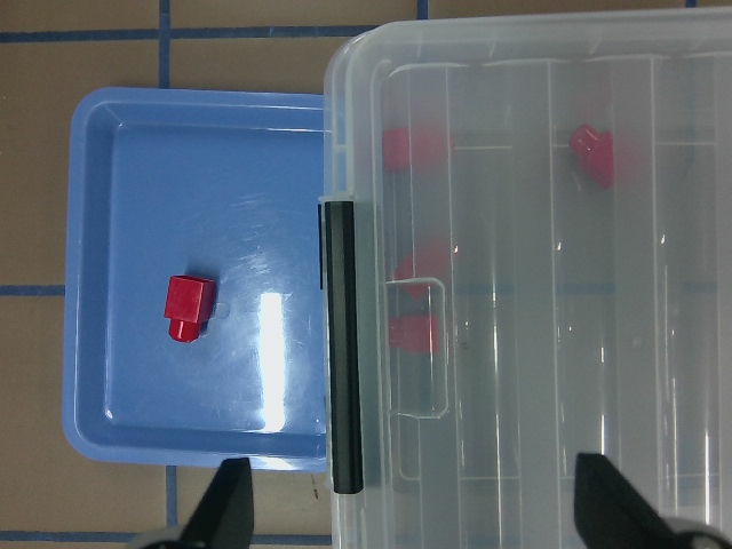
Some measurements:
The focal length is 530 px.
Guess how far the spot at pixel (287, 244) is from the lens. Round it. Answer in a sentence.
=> The z-distance from the camera to the spot at pixel (287, 244) is 49 centimeters.
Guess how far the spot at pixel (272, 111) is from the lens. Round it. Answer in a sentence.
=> The z-distance from the camera to the spot at pixel (272, 111) is 46 centimeters.
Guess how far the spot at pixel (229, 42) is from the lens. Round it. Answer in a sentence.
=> The z-distance from the camera to the spot at pixel (229, 42) is 48 centimeters.
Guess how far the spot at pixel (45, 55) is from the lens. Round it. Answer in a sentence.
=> The z-distance from the camera to the spot at pixel (45, 55) is 49 centimeters.
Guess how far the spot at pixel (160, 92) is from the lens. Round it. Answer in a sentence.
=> The z-distance from the camera to the spot at pixel (160, 92) is 46 centimeters.
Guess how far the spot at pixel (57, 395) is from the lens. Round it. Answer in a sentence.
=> The z-distance from the camera to the spot at pixel (57, 395) is 50 centimeters.
